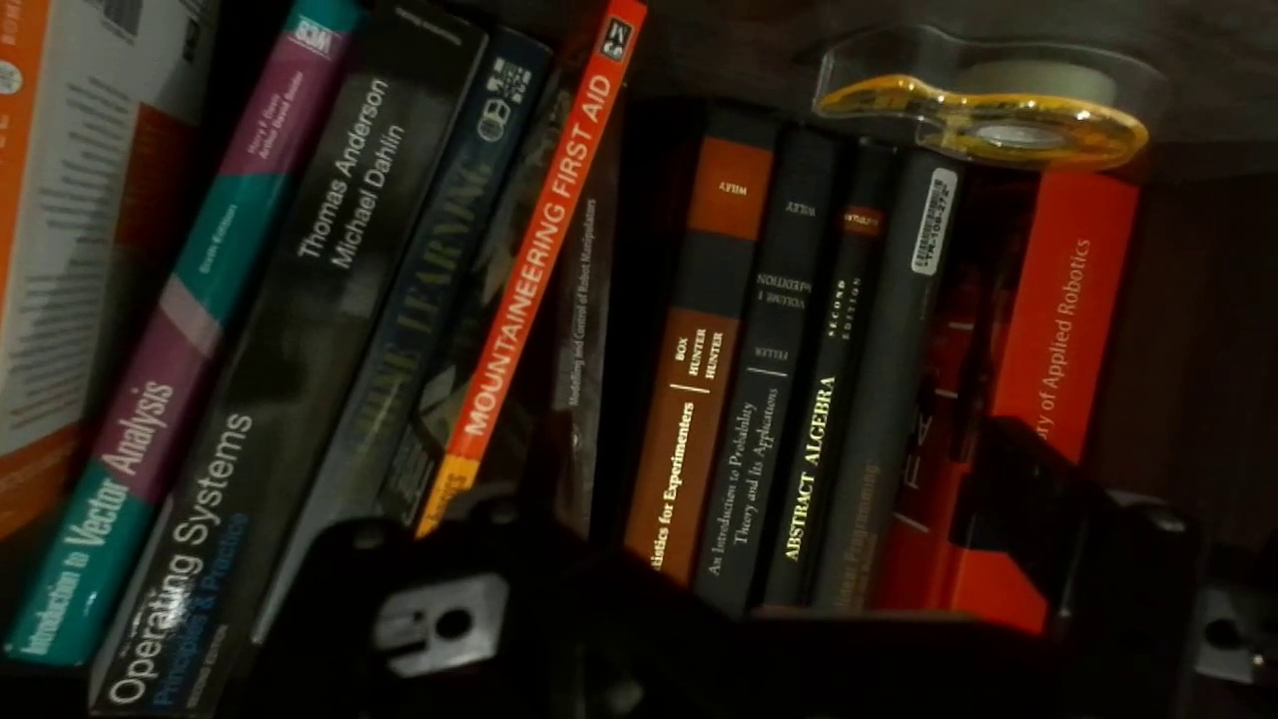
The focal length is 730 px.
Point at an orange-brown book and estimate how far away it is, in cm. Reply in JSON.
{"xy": [734, 163], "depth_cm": 28.5}
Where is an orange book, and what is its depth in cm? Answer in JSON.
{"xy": [516, 303], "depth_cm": 20.2}
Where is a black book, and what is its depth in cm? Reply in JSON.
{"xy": [184, 620], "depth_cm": 23.3}
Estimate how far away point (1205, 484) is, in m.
0.27
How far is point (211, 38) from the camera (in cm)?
26.9
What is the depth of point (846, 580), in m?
0.32
